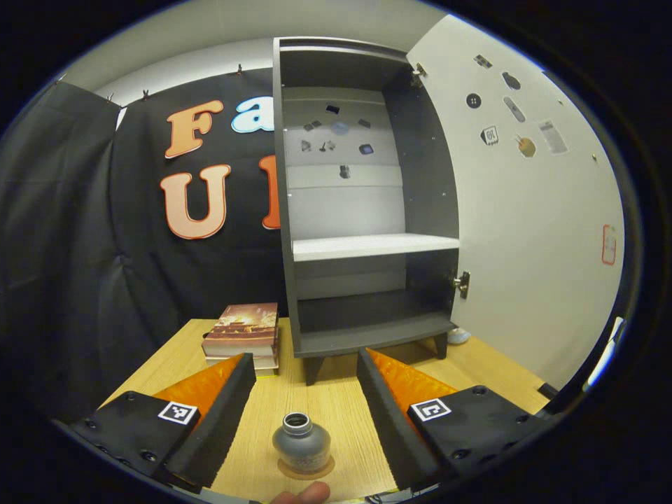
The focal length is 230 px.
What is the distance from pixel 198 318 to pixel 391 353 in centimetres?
77.8

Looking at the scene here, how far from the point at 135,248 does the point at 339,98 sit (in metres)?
1.050

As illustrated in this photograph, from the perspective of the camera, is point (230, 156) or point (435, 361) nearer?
point (435, 361)

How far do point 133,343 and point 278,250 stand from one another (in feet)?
2.673

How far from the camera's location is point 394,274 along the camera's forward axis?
0.666 metres

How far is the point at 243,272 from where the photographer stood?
0.792 m

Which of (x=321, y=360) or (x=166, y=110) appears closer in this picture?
(x=321, y=360)

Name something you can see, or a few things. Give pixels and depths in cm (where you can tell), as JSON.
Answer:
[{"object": "dark grey cabinet", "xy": [369, 336], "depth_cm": 40.6}, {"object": "round brown coaster", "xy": [325, 470]}, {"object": "table", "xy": [337, 405], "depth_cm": 34.9}]

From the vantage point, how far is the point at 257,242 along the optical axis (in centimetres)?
78.3

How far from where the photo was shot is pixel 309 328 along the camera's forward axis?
1.484ft

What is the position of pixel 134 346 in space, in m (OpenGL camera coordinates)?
(-0.842, -0.473, -0.578)

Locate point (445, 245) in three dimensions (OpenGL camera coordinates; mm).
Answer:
(217, 15, -404)

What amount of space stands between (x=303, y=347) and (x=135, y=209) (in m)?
0.932

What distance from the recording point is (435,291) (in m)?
0.523

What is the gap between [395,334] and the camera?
0.404m

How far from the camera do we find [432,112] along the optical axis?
1.334 feet

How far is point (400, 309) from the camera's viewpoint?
1.695 ft

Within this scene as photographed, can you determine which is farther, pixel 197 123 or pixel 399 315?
pixel 197 123
